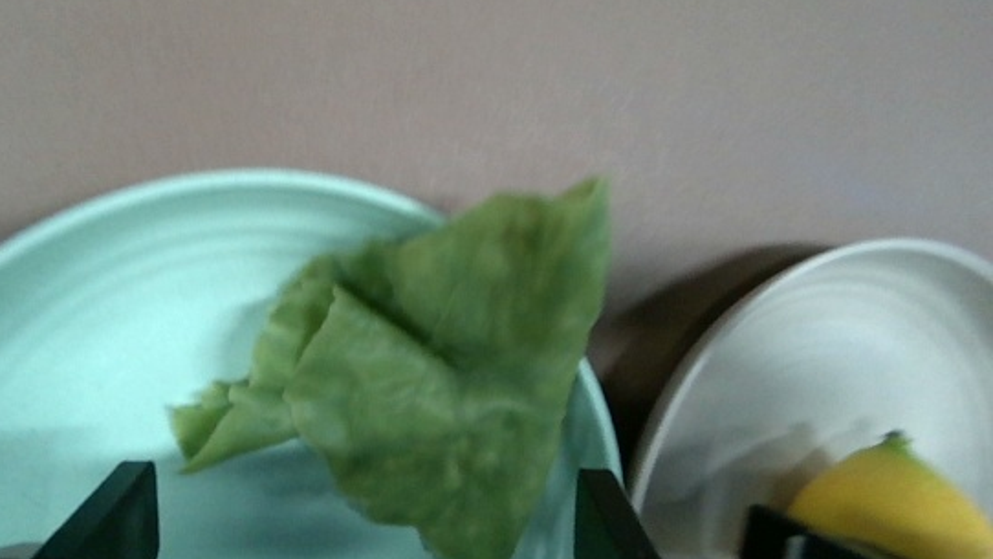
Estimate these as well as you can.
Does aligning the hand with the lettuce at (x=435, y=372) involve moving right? Yes
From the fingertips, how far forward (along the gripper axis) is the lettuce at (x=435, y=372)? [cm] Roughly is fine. Approx. 2 cm
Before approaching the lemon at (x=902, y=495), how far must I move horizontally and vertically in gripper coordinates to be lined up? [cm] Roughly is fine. Right by 17 cm / down by 3 cm
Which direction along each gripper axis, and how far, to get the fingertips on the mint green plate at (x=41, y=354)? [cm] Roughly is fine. Left by 8 cm / up by 3 cm / forward by 1 cm
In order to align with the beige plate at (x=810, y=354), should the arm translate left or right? Right
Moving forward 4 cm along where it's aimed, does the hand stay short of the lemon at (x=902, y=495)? Yes
